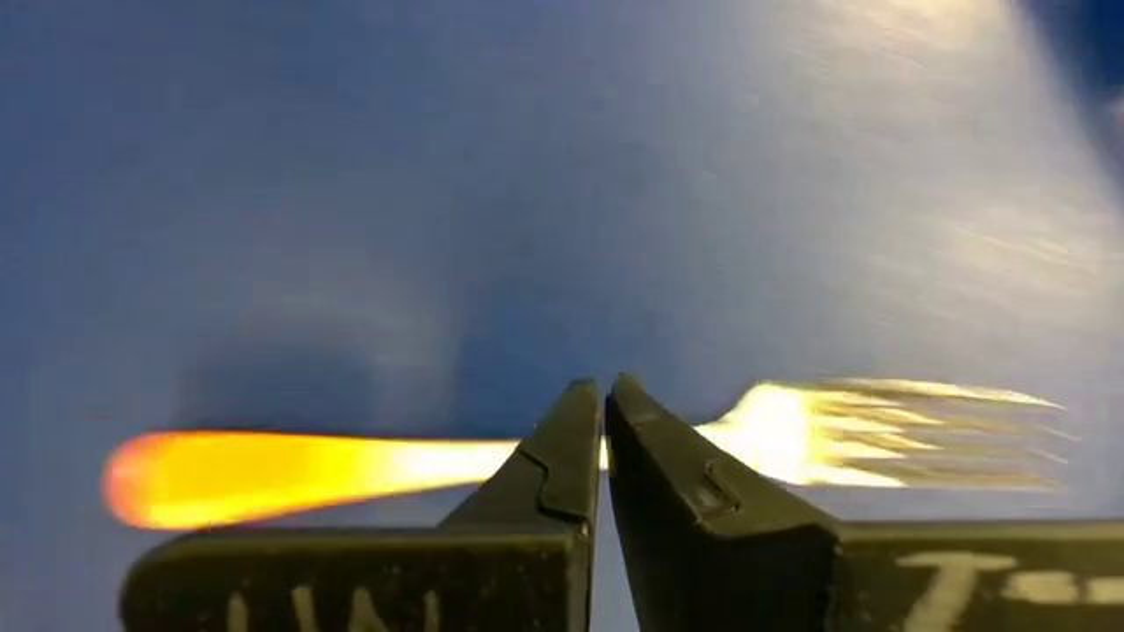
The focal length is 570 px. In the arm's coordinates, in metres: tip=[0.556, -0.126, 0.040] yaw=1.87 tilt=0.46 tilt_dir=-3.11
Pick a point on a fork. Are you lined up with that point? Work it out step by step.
Fork: at (301, 473)
Going straight down, the gripper lands at: (579, 398)
Gap right in the image ≈ -0.068 m
Gap up in the image ≈ -0.017 m
Image right, in the arm's axes = (cos(yaw), sin(yaw)) = (cos(1.87), sin(1.87)) = (-0.295, 0.956)
Image up, in the arm's axes = (-sin(yaw), cos(yaw)) = (-0.956, -0.295)
Move = gap right * image right + gap up * image up = -0.068 * (-0.295, 0.956) + (-0.017) * (-0.956, -0.295) = (0.036, -0.060) m
New position = tip + move = (0.556, -0.126) + (0.036, -0.060) = (0.592, -0.186) m
Distance to move = sqrt(0.036^2 + (-0.060)^2) = 0.070 m
Lined up (within 0.02 m)? 0.070 >= 0.02, so no
